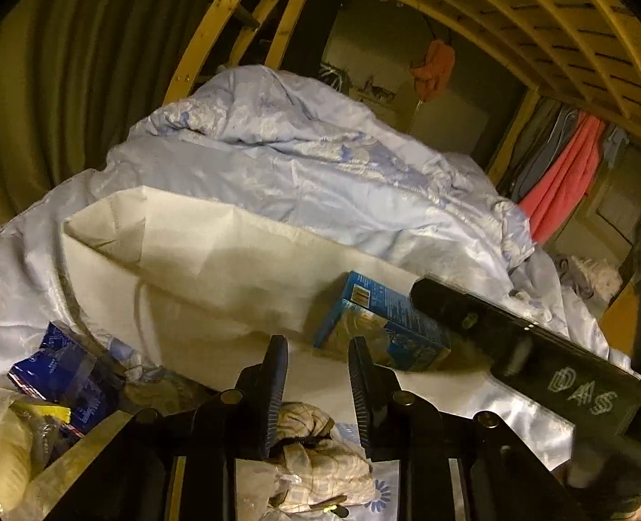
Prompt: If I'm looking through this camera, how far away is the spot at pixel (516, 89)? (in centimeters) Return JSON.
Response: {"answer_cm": 227.2}

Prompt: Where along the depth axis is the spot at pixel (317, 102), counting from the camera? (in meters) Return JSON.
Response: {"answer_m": 0.585}

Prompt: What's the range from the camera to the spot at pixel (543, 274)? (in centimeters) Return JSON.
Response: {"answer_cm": 58.4}

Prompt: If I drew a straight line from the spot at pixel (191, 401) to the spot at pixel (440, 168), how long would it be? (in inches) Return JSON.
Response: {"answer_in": 30.1}

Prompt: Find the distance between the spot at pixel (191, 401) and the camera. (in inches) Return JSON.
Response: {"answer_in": 6.9}

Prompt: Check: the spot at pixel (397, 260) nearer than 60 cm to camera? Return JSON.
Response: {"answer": true}

